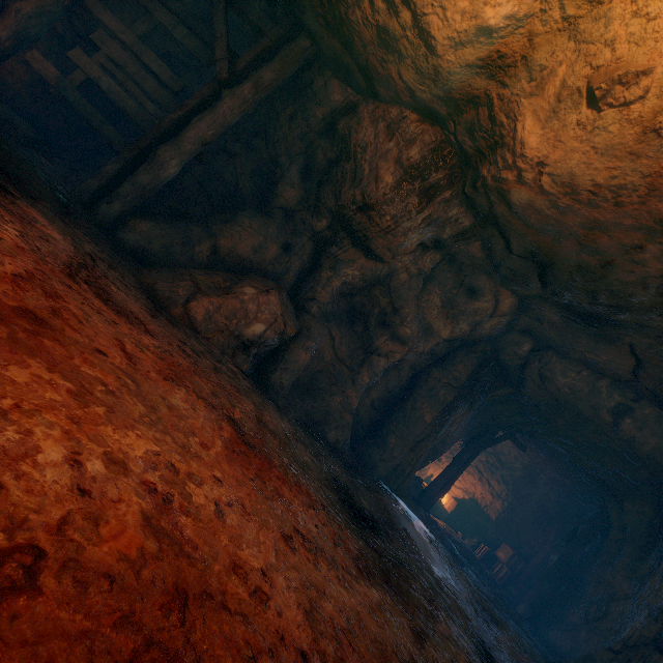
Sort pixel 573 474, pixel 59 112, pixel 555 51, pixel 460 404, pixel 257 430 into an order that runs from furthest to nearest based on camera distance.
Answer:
pixel 573 474 → pixel 460 404 → pixel 59 112 → pixel 555 51 → pixel 257 430

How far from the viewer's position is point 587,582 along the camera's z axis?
10195 mm

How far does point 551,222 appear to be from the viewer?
14.8 ft

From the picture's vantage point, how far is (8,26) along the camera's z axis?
207 inches

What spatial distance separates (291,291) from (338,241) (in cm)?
138

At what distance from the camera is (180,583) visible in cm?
110

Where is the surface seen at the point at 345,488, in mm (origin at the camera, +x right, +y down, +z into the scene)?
(185, 2079, 4391)

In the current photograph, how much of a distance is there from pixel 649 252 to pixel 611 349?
338 cm

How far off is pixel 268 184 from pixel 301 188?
3.04ft

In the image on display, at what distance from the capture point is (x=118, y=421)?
157 cm

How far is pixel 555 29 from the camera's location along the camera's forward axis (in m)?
3.32

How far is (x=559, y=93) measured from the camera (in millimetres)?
3492

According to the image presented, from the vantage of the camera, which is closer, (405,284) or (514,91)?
(514,91)

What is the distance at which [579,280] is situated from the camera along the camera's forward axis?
5.17 meters

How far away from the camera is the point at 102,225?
488 cm

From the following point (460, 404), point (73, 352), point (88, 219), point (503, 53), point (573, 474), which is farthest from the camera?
point (573, 474)

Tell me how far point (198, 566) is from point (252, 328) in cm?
380

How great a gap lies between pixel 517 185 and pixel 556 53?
4.58 ft

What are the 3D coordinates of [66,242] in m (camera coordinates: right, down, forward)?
(-2.41, -0.81, 3.02)

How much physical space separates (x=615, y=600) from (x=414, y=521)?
6.49 metres

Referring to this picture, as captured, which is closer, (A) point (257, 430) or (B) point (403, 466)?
(A) point (257, 430)

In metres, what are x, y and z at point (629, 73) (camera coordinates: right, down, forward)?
(2.70, -2.34, 3.00)

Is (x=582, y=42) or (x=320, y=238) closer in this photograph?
(x=582, y=42)
